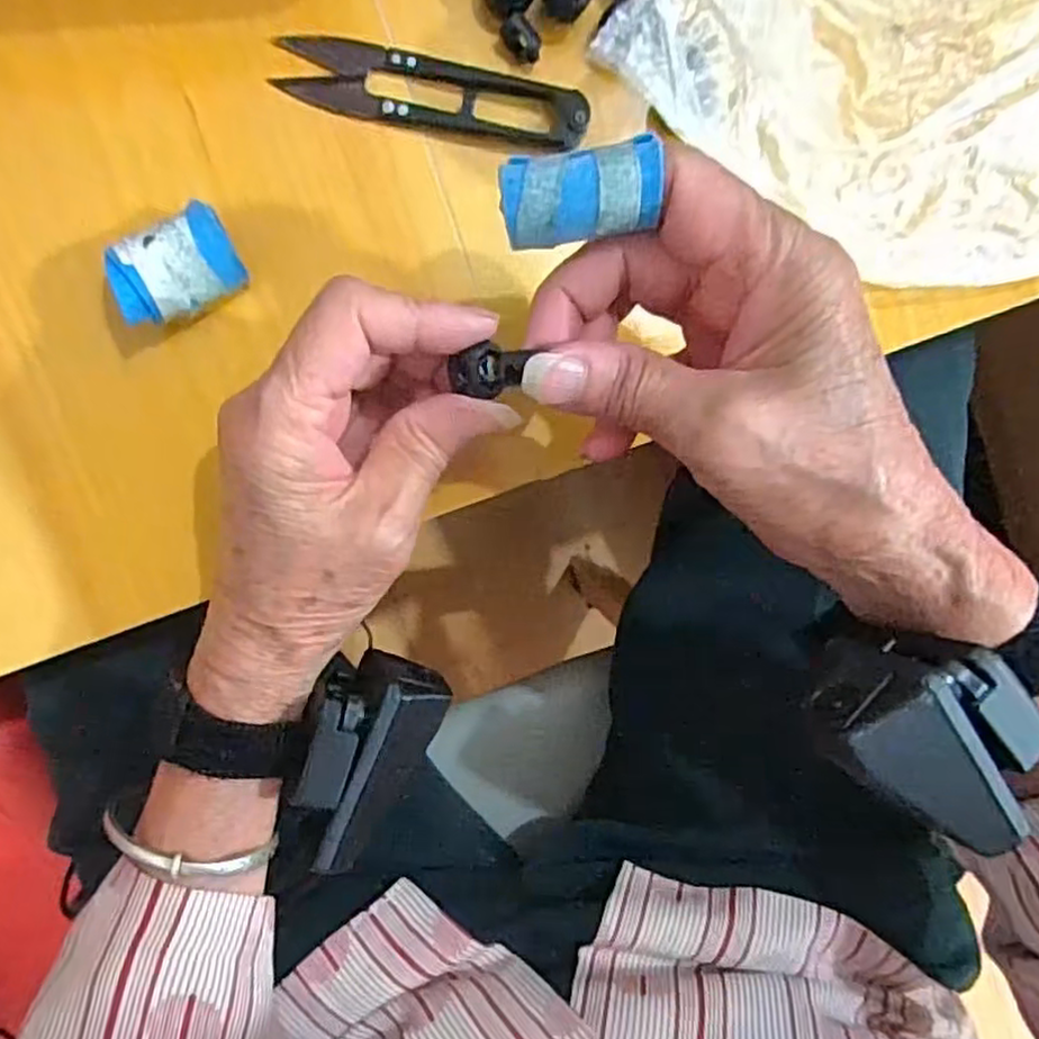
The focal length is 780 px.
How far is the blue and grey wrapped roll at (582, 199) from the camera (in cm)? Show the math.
Opposite edges: (500, 208), (667, 179)
Physical size ≈ 4.2 cm
Size in the image = √((667 - 500)² + (208 - 179)²) = 169 px
Depth = focal length · physical size / size in the image = 780 · 4.2 / 169 = 19.4 cm
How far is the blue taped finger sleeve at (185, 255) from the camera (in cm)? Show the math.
Opposite edges: (115, 303), (231, 240)
Physical size ≈ 4.3 cm
Size in the image = √((231 - 115)² + (303 - 240)²) = 132 px
Depth = focal length · physical size / size in the image = 780 · 4.3 / 132 = 25.4 cm
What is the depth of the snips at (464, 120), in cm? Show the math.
Opposite edges: (275, 45), (590, 112)
Physical size ≈ 10.6 cm
Size in the image = √((590 - 275)² + (112 - 45)²) = 322 px
Depth = focal length · physical size / size in the image = 780 · 10.6 / 322 = 25.7 cm
